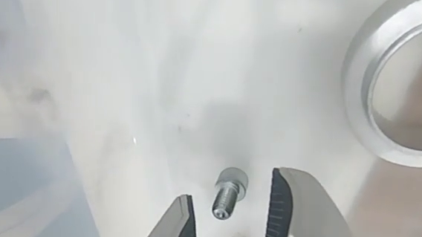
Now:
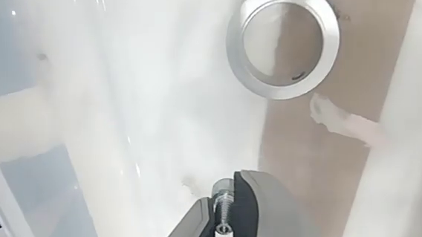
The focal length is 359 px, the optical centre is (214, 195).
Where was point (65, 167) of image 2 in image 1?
[79, 204]
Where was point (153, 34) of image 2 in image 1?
[225, 46]
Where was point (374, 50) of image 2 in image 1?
out of view
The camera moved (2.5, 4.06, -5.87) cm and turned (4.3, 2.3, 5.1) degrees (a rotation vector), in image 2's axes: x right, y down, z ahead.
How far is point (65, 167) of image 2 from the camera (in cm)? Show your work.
Match in image 1: (79, 204)
Lens distortion: small
Without the rotation = (79, 204) rotated by (-4.3, -2.3, -5.1) degrees = (64, 244)
Parallax in y = 244 − 167 = 77 px
Pixels from centre = 244 − 195 = 49 px
Depth = (focal length × move down − pixels from centre × move ahead) ÷ parallax = (359 × 4.06 − 49 × (-5.87)) ÷ 77 = (1457.54 − (-287.63)) ÷ 77 = 1745.17 ÷ 77 = 22.7 cm
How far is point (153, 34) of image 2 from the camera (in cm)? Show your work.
Match in image 1: (225, 46)
Lens distortion: small
Without the rotation = (225, 46) rotated by (-4.3, -2.3, -5.1) degrees = (199, 77)
Parallax in x = 199 − 153 = 46 px
Pixels from centre = 199 − 214 = -15 px
Depth = (focal length × move right − pixels from centre × move ahead) ÷ parallax = (359 × 2.5 − (-15) × (-5.87)) ÷ 46 = (897.5 − 88.05) ÷ 46 = 809.45 ÷ 46 = 17.6 cm
